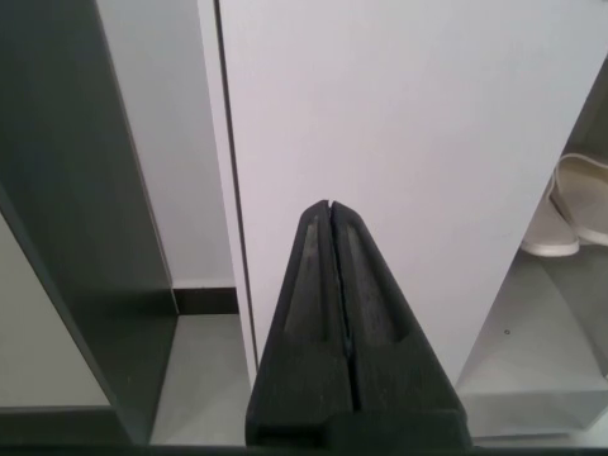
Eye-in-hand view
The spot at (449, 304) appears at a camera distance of 17.0 in.
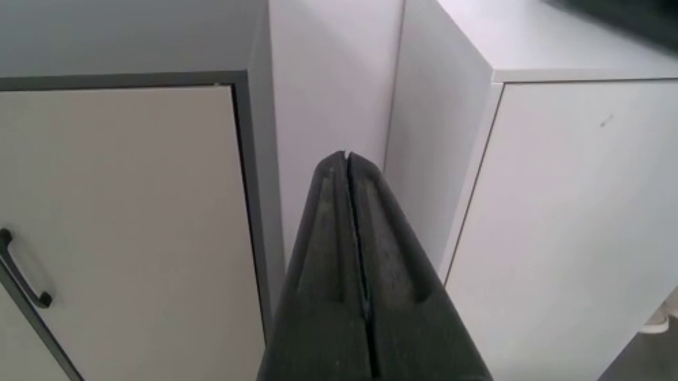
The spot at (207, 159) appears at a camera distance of 13.4 in.
